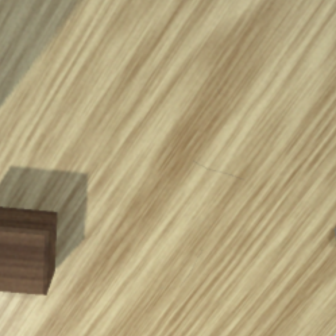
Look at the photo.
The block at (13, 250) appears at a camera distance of 22.7 cm.
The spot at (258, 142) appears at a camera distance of 24.6 cm.
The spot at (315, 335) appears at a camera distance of 26.9 cm.
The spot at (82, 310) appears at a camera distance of 26.2 cm.
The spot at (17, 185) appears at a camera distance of 24.7 cm.
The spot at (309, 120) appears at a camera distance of 24.4 cm.
